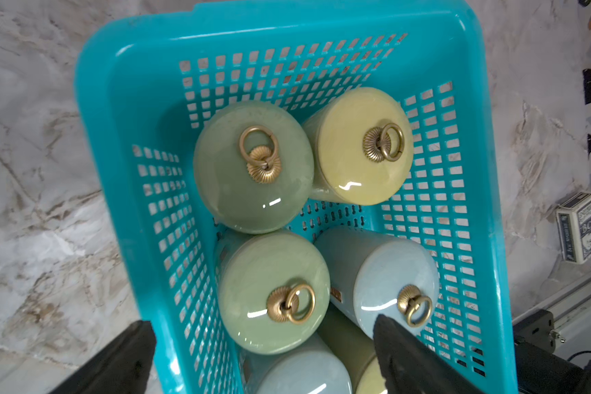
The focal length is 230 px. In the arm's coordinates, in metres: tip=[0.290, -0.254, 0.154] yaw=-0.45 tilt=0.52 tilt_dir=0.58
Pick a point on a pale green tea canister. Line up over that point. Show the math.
Pale green tea canister: pixel (271, 269)
Where the gripper would land: (241, 283)
Error right in the image ≈ 0.019 m
Error up in the image ≈ 0.007 m
Image right, in the arm's axes = (cos(yaw), sin(yaw)) = (cos(-0.45), sin(-0.45)) = (0.900, -0.435)
Image up, in the arm's axes = (-sin(yaw), cos(yaw)) = (0.435, 0.900)
Move = error right * image right + error up * image up = 0.019 * (0.900, -0.435) + 0.007 * (0.435, 0.900) = (0.020, -0.002) m
New position = tip + move = (0.290, -0.254) + (0.020, -0.002) = (0.310, -0.256) m
Length of the move = sqrt(0.020^2 + (-0.002)^2) = 0.02010 m
Lined up to begin with (within 0.02 m)? 0.02010 >= 0.02, so no
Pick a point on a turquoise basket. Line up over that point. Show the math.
Turquoise basket: pixel (164, 68)
Where the gripper would land: (241, 283)
Error right in the image ≈ -0.043 m
Error up in the image ≈ 0.116 m
Image right, in the arm's axes = (cos(yaw), sin(yaw)) = (cos(-0.45), sin(-0.45)) = (0.900, -0.435)
Image up, in the arm's axes = (-sin(yaw), cos(yaw)) = (0.435, 0.900)
Move = error right * image right + error up * image up = -0.043 * (0.900, -0.435) + 0.116 * (0.435, 0.900) = (0.012, 0.123) m
New position = tip + move = (0.290, -0.254) + (0.012, 0.123) = (0.302, -0.131) m
Length of the move = sqrt(0.012^2 + 0.123^2) = 0.124 m
Lined up to begin with (within 0.02 m)? 0.124 >= 0.02, so no
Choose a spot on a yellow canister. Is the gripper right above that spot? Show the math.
Yellow canister: pixel (358, 133)
Where the gripper would land: (241, 283)
Error right in the image ≈ 0.080 m
Error up in the image ≈ 0.091 m
Image right, in the arm's axes = (cos(yaw), sin(yaw)) = (cos(-0.45), sin(-0.45)) = (0.900, -0.435)
Image up, in the arm's axes = (-sin(yaw), cos(yaw)) = (0.435, 0.900)
Move = error right * image right + error up * image up = 0.080 * (0.900, -0.435) + 0.091 * (0.435, 0.900) = (0.112, 0.047) m
New position = tip + move = (0.290, -0.254) + (0.112, 0.047) = (0.402, -0.207) m
Length of the move = sqrt(0.112^2 + 0.047^2) = 0.121 m
Lined up (within 0.02 m)? 0.121 >= 0.02, so no
